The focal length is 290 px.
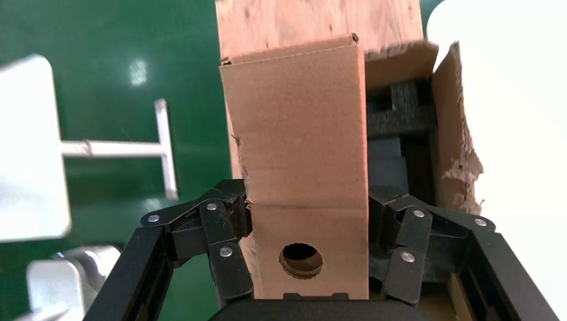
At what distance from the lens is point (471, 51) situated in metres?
0.44

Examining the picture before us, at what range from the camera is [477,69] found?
438 mm

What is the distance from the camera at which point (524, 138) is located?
428 mm

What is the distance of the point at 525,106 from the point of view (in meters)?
0.42

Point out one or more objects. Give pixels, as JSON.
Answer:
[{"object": "small box", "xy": [298, 134]}]
